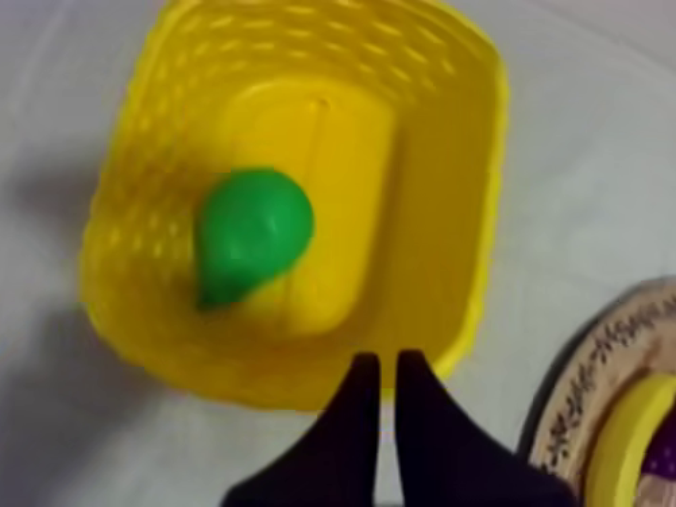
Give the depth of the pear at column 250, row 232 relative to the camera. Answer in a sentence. I'd estimate 28.7 cm.
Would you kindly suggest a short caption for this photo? Robot gripper near a toy in a basket
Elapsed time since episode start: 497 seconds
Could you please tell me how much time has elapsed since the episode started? The elapsed time is 497 seconds.
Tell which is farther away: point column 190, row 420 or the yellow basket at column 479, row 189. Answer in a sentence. Point column 190, row 420 is further away.
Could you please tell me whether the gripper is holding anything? The gripper does not appear to be holding anything.
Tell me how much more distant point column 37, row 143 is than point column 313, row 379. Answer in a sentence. Depth difference is 7.4 cm.
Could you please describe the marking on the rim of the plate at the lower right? The rim has a dark, scrolling decorative pattern on a light background.
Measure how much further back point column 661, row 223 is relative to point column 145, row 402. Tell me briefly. Around 6.5 cm, I think.
